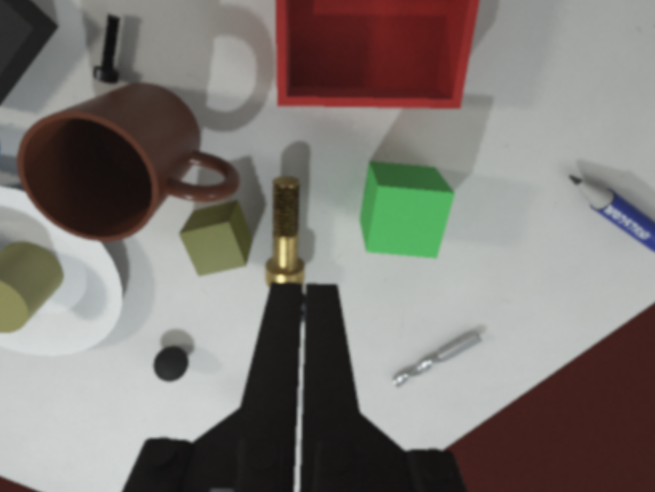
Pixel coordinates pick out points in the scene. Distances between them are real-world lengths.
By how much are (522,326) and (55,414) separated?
468mm

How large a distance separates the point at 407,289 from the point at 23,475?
1.619ft

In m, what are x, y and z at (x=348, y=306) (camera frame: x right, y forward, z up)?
(0.017, 0.362, -0.051)

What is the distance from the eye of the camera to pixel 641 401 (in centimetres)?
157.2

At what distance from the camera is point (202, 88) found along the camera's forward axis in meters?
0.265

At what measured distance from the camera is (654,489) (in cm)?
184.1

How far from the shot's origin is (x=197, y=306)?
0.358 meters

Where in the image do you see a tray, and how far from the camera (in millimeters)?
[373, 42], 252 millimeters

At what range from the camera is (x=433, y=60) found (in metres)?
0.259

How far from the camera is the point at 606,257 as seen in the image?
0.343 meters

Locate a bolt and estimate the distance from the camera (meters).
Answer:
(285, 233), 0.297 meters

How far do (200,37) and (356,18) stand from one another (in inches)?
3.89

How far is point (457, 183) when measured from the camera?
306 mm

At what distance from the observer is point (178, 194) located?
22.0 cm

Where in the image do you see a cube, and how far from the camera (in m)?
(404, 209), 0.262 m

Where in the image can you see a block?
(216, 237)

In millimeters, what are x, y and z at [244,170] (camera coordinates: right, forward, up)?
(-62, 295, 56)

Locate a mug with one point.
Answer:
[108,169]
